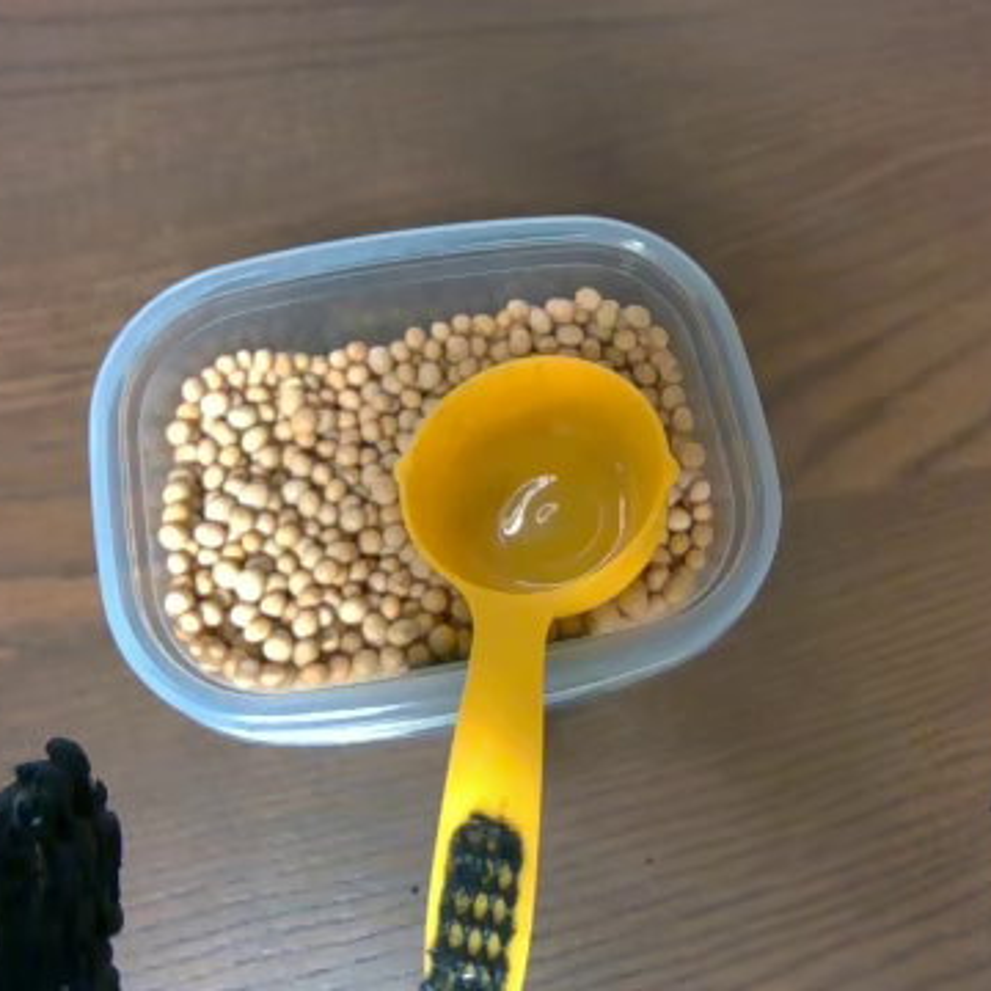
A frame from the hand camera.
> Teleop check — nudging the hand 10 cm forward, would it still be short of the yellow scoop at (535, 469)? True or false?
True.
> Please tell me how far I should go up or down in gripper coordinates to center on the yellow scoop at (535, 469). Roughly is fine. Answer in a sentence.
For the arm to point straight at the yellow scoop at (535, 469), its up/down shift in the gripper's frame is 2 cm down.
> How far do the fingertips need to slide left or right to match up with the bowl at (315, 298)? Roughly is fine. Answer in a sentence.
The arm's lateral step to align the jaws with the bowl at (315, 298) is 5 cm left.
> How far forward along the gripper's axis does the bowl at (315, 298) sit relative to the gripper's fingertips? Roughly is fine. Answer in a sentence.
Along the gripper's pointing direction, the bowl at (315, 298) lies ahead of the fingertips by 16 cm.
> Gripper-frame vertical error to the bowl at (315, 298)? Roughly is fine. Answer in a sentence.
For the arm to point straight at the bowl at (315, 298), its up/down shift in the end effector's frame is 2 cm up.
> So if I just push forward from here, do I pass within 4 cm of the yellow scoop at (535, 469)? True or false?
True.
